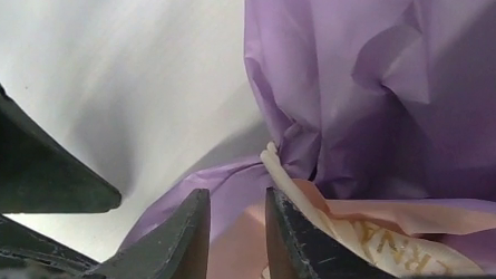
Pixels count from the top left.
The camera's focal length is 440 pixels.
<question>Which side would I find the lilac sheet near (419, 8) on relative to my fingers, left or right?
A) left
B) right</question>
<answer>B) right</answer>
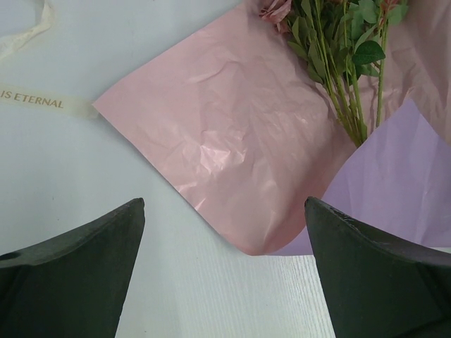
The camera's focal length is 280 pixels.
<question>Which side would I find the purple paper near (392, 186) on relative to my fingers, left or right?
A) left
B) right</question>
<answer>B) right</answer>
